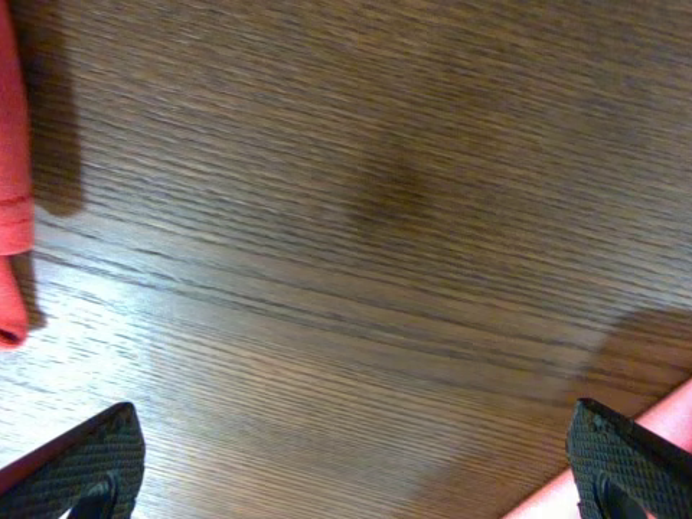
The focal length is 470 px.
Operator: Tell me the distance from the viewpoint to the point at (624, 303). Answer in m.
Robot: About 0.125 meters.
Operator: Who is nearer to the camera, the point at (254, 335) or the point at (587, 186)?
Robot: The point at (587, 186) is closest.
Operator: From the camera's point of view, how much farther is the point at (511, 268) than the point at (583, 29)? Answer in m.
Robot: The point at (511, 268) sits 0.023 meters further back.
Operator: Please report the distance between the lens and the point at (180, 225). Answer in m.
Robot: The camera is 0.133 meters from the point at (180, 225).
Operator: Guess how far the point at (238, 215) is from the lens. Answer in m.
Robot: Estimated at 0.130 meters.
